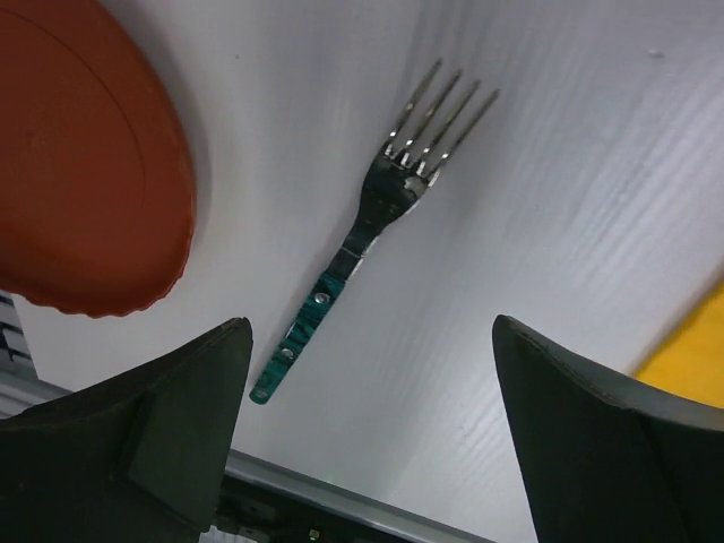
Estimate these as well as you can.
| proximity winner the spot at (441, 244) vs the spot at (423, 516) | The spot at (441, 244). |
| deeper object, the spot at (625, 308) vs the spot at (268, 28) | The spot at (625, 308). |
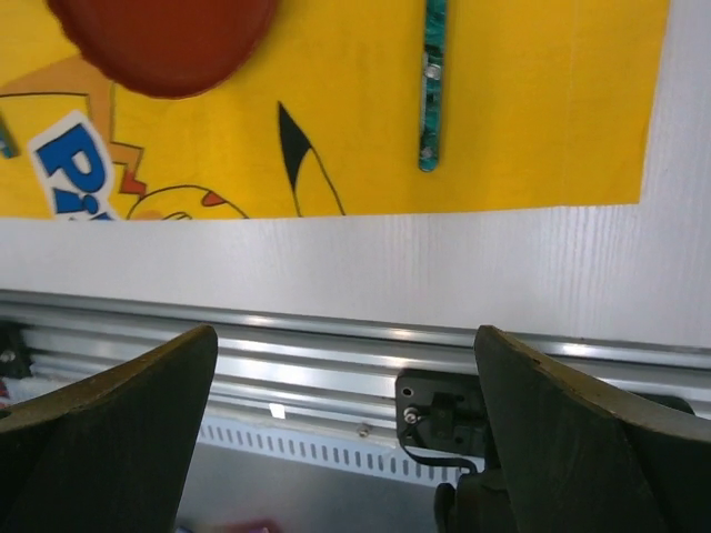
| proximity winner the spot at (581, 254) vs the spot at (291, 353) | The spot at (581, 254). |
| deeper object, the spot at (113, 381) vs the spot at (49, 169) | The spot at (49, 169). |
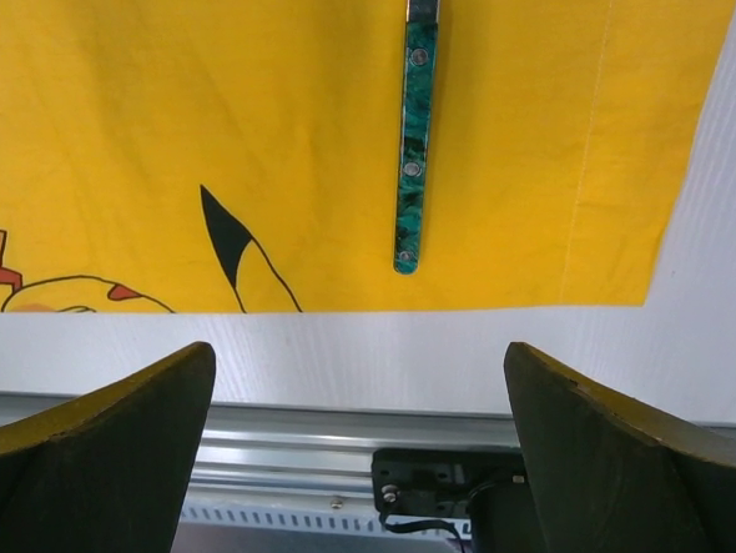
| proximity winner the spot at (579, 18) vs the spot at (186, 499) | The spot at (579, 18). |
